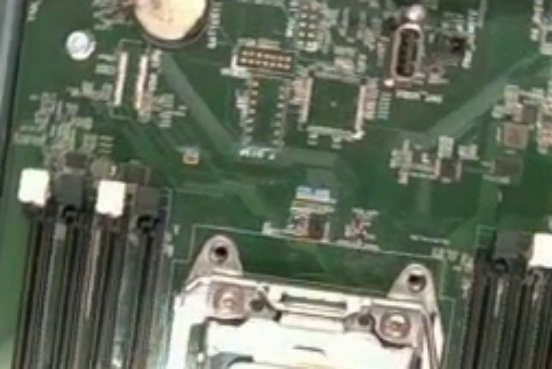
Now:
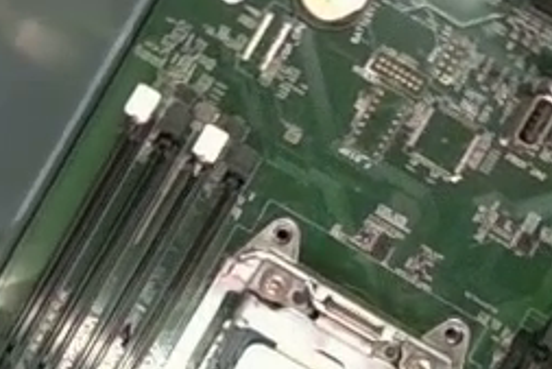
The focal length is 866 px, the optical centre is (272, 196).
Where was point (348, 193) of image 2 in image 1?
[264, 189]
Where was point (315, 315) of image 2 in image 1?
[278, 315]
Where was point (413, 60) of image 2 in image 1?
[273, 41]
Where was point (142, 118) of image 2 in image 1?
[40, 200]
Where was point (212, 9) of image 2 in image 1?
[69, 71]
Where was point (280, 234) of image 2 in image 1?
[217, 253]
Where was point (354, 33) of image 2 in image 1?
[208, 39]
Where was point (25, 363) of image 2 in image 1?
out of view
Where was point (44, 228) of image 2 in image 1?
out of view
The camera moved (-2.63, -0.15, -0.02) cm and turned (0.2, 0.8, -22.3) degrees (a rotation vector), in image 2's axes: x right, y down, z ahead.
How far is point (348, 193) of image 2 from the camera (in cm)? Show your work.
Match in image 1: (264, 189)
Lens distortion: small
Corrected for the turn = (264, 189) rotated by (-0.2, -0.8, 22.3) degrees = (255, 187)
Parallax in x = 255 - 348 = -93 px
Pixels from centre = 255 - 272 = -17 px
Depth = (focal length * move right - pixels from centre * move ahead) / parallax = (866 * (-2.63) - (-17) * (-0.02)) / (-93) = (-2277.58 - 0.34) / (-93) = -2277.92 / (-93) = 24.5 cm
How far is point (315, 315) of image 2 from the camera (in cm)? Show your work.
Match in image 1: (278, 315)
Lens distortion: small
Corrected for the turn = (278, 315) rotated by (-0.2, -0.8, 22.3) degrees = (220, 309)
Parallax in x = 220 - 315 = -95 px
Pixels from centre = 220 - 272 = -52 px
Depth = (focal length * move right - pixels from centre * move ahead) / parallax = (866 * (-2.63) - (-52) * (-0.02)) / (-95) = (-2277.58 - 1.04) / (-95) = -2278.62 / (-95) = 24.0 cm
